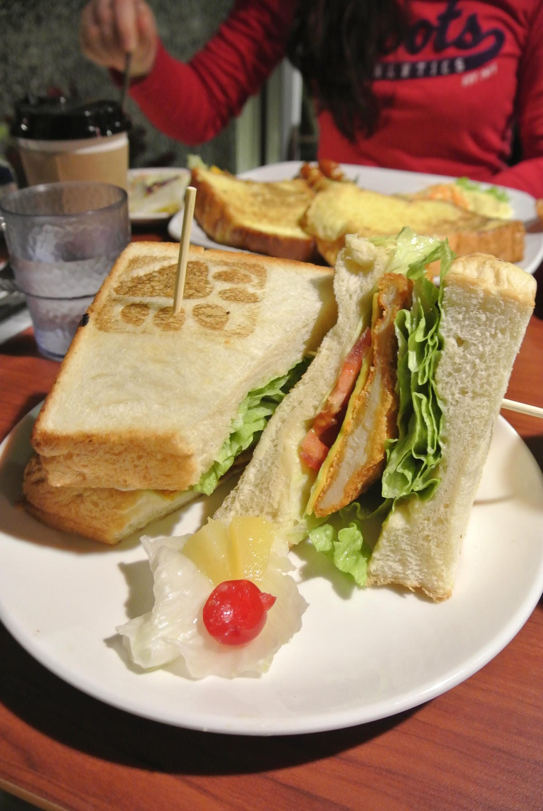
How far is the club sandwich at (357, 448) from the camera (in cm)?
23.2
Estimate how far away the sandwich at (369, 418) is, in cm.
23.2
